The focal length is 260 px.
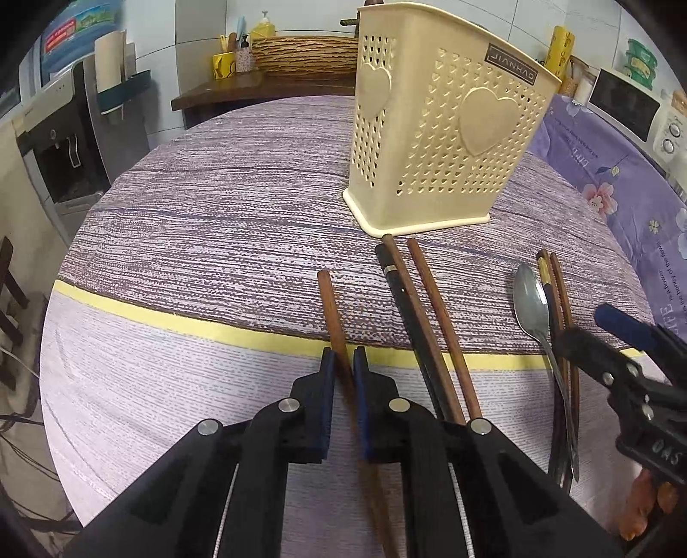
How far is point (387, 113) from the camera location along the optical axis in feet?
0.384

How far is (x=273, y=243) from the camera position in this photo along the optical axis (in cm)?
17.1

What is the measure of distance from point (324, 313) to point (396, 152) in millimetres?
99

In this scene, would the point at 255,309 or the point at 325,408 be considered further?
the point at 255,309

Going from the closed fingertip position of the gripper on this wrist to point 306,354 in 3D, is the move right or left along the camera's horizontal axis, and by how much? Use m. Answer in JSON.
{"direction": "left", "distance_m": 0.019}

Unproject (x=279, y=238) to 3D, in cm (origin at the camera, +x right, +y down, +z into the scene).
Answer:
(-4.4, -3.4, 17.5)

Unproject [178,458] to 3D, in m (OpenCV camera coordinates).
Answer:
(-0.044, 0.046, 0.049)

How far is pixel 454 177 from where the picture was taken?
0.523 feet

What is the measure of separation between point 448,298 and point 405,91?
0.125 meters

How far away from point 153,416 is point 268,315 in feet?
0.287

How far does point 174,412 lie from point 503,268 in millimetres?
241

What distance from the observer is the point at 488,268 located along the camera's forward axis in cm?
18.0

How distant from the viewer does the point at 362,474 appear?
0.097 metres

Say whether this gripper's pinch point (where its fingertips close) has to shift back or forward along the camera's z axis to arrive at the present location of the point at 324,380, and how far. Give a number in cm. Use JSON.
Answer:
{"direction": "back", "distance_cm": 3.6}

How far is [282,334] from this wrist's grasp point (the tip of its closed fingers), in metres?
0.034

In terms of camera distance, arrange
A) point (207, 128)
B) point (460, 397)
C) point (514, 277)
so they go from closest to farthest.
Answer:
point (460, 397), point (514, 277), point (207, 128)

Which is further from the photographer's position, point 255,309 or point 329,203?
point 329,203

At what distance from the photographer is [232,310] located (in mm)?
139

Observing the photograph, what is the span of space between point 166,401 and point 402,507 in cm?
12.6

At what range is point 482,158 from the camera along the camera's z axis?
0.491ft

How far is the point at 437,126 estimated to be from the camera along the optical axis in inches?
4.71

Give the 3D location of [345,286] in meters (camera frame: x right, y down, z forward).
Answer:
(0.001, -0.001, 0.157)

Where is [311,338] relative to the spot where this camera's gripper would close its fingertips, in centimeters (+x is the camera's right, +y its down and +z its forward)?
(-1.7, -0.8, 0.5)

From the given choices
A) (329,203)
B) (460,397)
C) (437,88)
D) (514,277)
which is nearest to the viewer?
(437,88)

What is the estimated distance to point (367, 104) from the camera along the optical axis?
5.15 inches

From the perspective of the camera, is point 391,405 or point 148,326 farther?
point 148,326

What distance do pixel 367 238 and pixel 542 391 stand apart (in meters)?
0.161
